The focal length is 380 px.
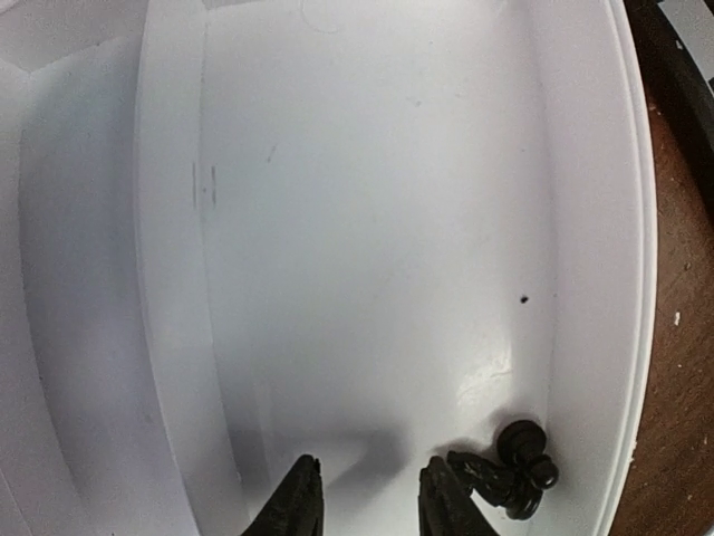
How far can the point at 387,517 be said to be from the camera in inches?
4.22

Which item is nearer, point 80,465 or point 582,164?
point 582,164

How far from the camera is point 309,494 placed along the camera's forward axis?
0.270ft

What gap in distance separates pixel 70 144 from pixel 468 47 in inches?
5.10

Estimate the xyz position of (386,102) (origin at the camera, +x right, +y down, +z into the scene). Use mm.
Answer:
(5, -47, 94)

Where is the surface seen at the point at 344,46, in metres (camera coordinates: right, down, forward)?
(-0.006, -0.065, 0.091)

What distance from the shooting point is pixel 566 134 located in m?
0.088

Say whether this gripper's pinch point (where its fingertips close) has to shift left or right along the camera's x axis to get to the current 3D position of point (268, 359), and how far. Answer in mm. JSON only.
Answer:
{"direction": "left", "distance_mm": 29}

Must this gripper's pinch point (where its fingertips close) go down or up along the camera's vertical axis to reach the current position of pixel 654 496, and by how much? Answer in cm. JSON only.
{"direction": "down", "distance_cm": 4.3}

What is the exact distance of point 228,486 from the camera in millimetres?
100

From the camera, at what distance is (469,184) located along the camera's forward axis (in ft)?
0.316

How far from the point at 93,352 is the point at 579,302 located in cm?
15.0

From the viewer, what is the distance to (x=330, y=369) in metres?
0.102

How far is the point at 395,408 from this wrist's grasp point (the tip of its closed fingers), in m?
0.020

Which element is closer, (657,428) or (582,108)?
(582,108)

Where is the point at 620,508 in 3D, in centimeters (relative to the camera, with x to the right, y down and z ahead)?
(10.7, 9.7, 11.3)

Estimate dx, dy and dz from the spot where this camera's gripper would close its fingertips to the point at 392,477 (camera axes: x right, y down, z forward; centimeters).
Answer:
(0.7, 0.9, 1.2)

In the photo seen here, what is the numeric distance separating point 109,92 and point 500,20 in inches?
4.89

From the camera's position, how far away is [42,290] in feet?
0.323

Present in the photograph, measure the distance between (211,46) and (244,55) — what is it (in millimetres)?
12

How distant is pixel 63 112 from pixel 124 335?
0.081m

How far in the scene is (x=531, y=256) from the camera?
0.099m

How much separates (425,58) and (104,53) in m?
0.106

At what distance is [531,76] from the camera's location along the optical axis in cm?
9.3
